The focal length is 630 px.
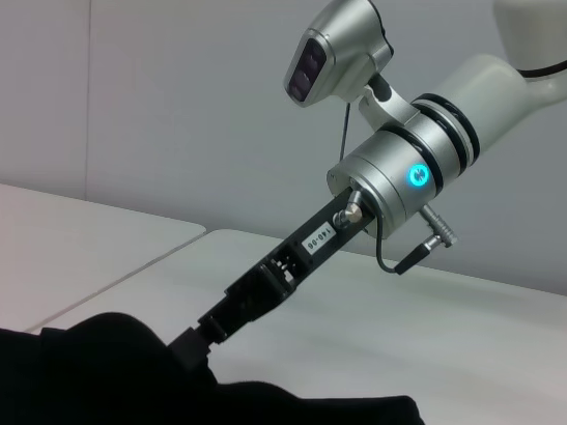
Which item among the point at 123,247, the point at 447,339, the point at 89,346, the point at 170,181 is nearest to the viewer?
the point at 89,346

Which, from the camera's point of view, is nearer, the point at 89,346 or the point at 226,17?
the point at 89,346

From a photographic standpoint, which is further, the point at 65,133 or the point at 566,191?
the point at 65,133

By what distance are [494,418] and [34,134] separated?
756mm

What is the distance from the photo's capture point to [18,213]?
83.6 cm

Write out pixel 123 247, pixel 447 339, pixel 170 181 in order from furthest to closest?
pixel 170 181
pixel 123 247
pixel 447 339

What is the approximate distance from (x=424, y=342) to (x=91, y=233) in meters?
0.429

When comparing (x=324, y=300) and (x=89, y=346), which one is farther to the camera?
(x=324, y=300)

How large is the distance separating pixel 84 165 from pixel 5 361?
1.672 feet

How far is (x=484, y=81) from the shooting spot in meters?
0.456

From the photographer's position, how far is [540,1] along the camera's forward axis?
0.434 meters

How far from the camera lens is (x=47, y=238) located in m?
0.750

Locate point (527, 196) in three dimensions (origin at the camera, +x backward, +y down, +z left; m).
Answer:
(-0.779, -0.020, -0.299)

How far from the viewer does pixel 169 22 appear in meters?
0.850

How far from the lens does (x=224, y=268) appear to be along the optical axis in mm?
723

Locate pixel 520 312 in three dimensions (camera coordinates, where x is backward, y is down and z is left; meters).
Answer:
(-0.691, 0.109, -0.259)

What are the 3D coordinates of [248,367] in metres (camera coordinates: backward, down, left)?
(-0.508, 0.125, 0.028)

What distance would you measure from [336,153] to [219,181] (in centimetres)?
17.2

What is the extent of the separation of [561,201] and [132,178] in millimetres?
578

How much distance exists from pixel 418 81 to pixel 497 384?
39.6 centimetres

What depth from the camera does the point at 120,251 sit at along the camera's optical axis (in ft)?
2.419

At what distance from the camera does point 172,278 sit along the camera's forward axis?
678 mm

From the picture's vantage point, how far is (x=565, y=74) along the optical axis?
46.0 cm
